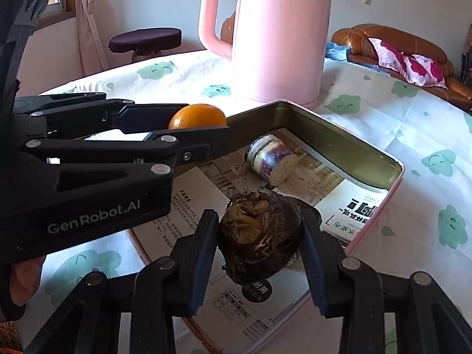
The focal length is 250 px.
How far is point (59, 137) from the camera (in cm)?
10.5
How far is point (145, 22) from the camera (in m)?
1.923
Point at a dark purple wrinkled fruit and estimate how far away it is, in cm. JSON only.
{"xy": [260, 226], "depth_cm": 9.9}
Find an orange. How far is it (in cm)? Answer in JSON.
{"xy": [193, 116], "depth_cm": 14.3}
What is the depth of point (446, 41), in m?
2.675
